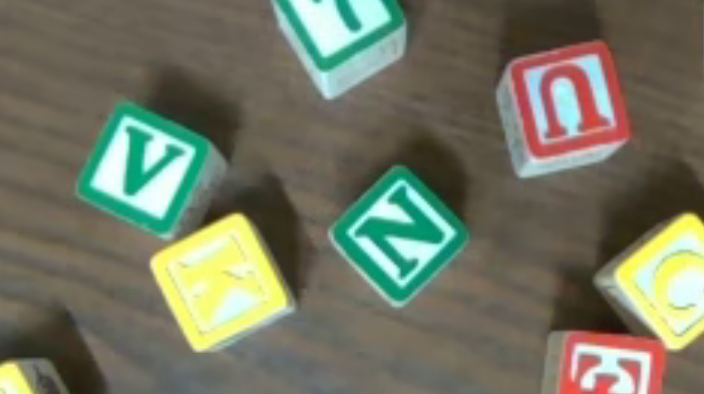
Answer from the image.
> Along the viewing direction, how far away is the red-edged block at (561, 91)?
Looks like 11.0 inches.
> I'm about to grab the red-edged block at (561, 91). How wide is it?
Around 1.4 inches across.
